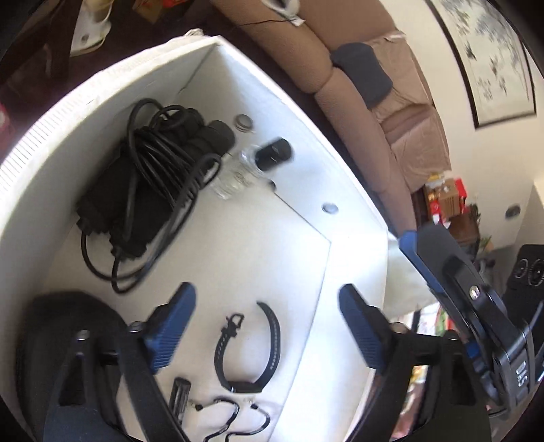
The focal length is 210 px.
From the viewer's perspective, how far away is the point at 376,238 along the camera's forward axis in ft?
0.84

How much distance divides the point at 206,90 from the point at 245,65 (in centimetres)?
4.7

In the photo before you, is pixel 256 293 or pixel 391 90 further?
pixel 391 90

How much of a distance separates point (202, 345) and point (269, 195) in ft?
0.60

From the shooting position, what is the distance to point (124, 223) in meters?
0.11

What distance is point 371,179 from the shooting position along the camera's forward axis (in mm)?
948

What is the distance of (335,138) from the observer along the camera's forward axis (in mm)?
845

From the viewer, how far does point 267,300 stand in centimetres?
22.2

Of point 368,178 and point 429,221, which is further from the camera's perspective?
point 429,221

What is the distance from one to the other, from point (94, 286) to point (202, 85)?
0.19 meters

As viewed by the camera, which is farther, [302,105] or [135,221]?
[302,105]

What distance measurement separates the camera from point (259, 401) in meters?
0.18

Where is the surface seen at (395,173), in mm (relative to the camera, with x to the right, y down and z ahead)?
(795, -323, 1098)

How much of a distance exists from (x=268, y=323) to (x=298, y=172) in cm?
17.0

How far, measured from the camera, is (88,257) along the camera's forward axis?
0.372 ft

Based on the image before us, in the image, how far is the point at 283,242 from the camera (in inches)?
10.07

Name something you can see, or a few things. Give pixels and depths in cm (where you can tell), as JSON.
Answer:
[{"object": "thin black cable", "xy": [236, 409]}, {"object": "white cardboard box", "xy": [343, 190], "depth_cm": 21.9}, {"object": "black zip case", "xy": [58, 326]}, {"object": "black smartwatch", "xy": [247, 387], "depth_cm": 16.8}, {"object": "black cap", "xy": [274, 154], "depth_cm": 13.5}]

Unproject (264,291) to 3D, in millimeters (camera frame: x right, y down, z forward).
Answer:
(-4, 72, 222)
